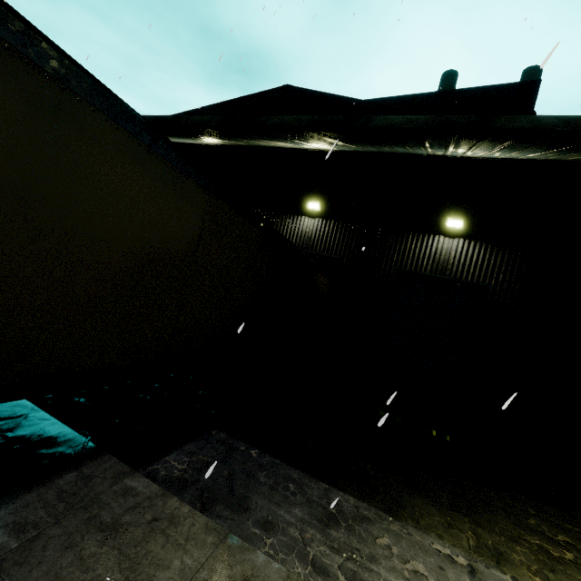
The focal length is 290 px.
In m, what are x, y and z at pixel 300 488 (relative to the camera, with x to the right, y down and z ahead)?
(0.15, 3.07, 4.50)

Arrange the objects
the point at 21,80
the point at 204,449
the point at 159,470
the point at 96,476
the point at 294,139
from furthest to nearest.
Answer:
the point at 294,139 > the point at 204,449 > the point at 159,470 > the point at 96,476 > the point at 21,80

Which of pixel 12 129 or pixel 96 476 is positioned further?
pixel 96 476

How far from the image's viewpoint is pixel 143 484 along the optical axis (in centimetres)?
312

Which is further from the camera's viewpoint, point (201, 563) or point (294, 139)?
point (294, 139)

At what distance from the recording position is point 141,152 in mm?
3039

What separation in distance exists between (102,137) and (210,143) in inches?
431

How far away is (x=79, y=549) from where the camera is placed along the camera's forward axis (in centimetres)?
234

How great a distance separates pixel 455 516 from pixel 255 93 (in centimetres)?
1550

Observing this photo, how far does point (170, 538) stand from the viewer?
260 centimetres

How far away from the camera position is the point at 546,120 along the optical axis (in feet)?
13.0

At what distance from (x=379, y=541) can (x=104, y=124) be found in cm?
575

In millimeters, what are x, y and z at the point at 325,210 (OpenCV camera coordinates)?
(1381, -3174, 11477)

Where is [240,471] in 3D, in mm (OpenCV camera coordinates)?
(-787, 2827, 4535)

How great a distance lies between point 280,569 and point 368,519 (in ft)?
7.29

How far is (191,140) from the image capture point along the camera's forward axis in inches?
423

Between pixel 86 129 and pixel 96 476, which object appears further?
pixel 96 476

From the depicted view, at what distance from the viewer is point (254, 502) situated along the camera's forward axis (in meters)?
3.96

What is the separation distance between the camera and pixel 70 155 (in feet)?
8.10

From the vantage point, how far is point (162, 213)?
345cm

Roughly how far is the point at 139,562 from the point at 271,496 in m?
2.20

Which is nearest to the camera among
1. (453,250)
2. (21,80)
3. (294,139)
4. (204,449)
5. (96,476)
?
(21,80)

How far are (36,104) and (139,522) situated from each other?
11.9 feet
